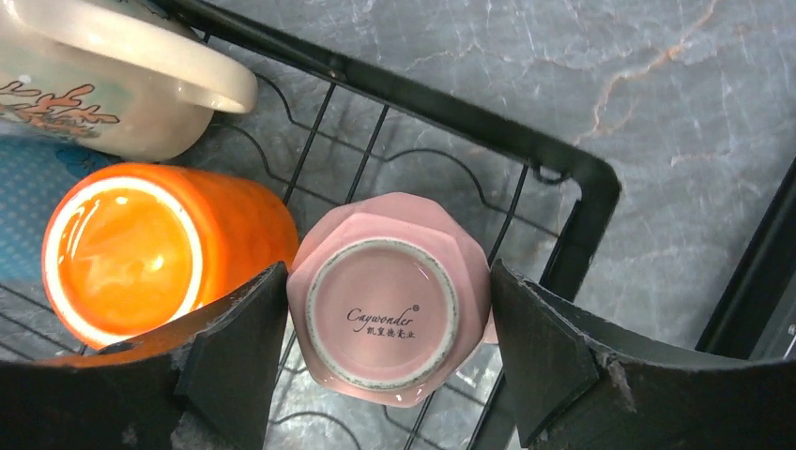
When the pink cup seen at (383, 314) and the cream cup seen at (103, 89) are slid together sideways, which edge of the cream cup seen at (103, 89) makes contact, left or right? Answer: right
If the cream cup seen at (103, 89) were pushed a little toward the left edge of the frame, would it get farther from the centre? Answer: yes
